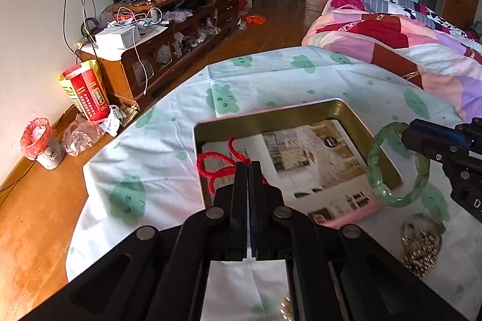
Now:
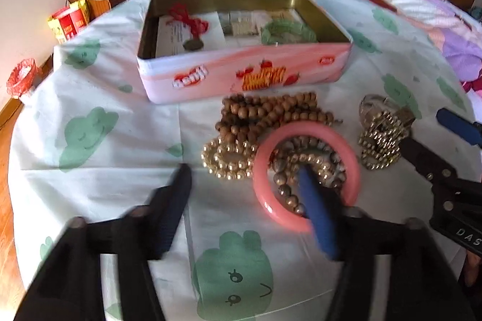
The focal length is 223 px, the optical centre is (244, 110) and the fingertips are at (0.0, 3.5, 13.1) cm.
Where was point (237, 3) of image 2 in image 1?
[281, 121]
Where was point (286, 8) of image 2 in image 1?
[329, 118]
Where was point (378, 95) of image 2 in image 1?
[417, 214]
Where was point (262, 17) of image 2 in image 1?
[308, 135]
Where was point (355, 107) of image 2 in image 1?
[398, 231]
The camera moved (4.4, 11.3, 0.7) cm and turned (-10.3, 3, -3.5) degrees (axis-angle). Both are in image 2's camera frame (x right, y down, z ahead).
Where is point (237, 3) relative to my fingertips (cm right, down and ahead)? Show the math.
Match in image 1: (281, 121)
Lens distortion: too large to triangulate
Estimated depth ≈ 27.8 cm
Right of the camera ≈ -0.9 cm
Down from the camera ≈ -14.6 cm
From the fingertips = (right, down, depth) − fingertips = (-0.9, -14.6, 27.8) − (0.0, 3.5, 13.1) = (-0.9, -18.1, 14.7) cm
Between the fingers? no
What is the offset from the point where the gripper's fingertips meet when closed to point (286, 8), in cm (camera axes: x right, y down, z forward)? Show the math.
Match in image 1: (329, 118)
Lens distortion: too large to triangulate
Estimated depth ≈ 29.7 cm
Right of the camera ≈ 6.2 cm
Down from the camera ≈ -15.0 cm
From the fingertips = (right, down, depth) − fingertips = (6.2, -15.0, 29.7) − (0.0, 3.5, 13.1) = (6.2, -18.5, 16.6) cm
Between the fingers? no
